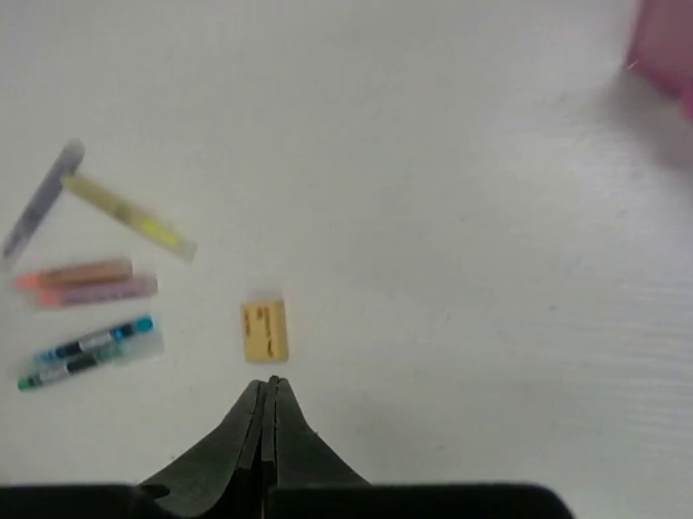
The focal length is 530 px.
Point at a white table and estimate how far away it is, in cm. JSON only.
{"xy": [460, 201], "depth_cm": 24.4}
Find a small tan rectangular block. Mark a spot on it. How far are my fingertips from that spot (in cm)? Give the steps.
Where the fingertips would meet: pixel (270, 390), depth ≈ 14.9 cm
Small tan rectangular block: pixel (264, 329), depth ≈ 28.2 cm
Ahead = object depth − fingertip depth = 28.2 − 14.9 = 13.3 cm
Right of the fingertips ≈ -0.8 cm
Down from the fingertips ≈ -1.5 cm
Distance = √(ahead² + right² + down²) = √(13.3² + (-0.8)² + (-1.5)²) = 13.4 cm
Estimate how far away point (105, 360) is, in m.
0.347
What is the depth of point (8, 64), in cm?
38.1
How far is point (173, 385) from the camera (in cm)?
32.9
